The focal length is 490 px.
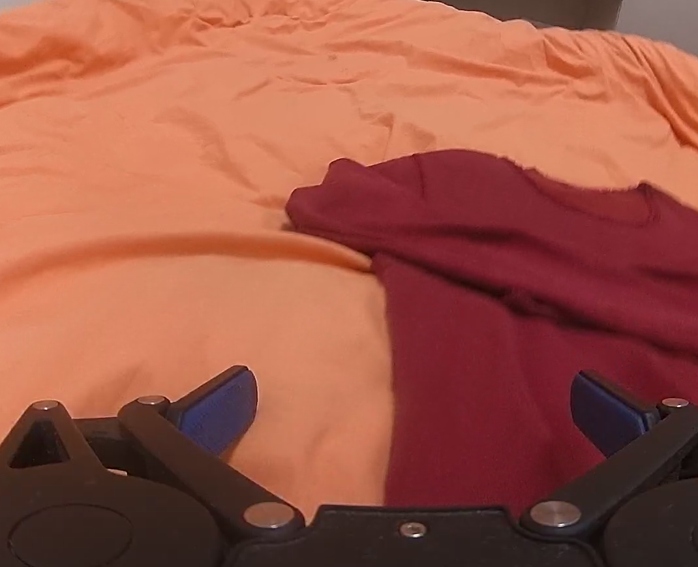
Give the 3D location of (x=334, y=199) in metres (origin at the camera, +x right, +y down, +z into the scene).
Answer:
(-0.012, -0.064, 0.374)

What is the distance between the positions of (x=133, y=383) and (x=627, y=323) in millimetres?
260

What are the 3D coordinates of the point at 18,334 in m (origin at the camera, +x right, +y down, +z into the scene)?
(-0.127, 0.021, 0.153)

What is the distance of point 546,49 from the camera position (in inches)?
32.21

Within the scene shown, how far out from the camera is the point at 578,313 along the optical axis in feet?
0.86

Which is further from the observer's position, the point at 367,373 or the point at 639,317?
the point at 639,317

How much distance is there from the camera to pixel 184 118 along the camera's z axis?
0.51m

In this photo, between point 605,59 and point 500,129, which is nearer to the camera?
point 500,129

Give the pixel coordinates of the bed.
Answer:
(115,212)

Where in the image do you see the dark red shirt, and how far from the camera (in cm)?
(539,303), 27.1 cm

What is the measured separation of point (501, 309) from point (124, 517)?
0.23 m

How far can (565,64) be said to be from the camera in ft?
2.64

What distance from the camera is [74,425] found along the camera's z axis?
0.09 metres

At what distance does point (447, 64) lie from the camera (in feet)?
2.71

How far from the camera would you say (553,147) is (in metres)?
0.57

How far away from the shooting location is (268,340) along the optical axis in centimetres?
18.0

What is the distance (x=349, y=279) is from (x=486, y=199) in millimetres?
222

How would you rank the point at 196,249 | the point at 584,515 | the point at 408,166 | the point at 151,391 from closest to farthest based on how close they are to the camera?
1. the point at 584,515
2. the point at 151,391
3. the point at 196,249
4. the point at 408,166

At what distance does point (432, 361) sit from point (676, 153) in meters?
0.72
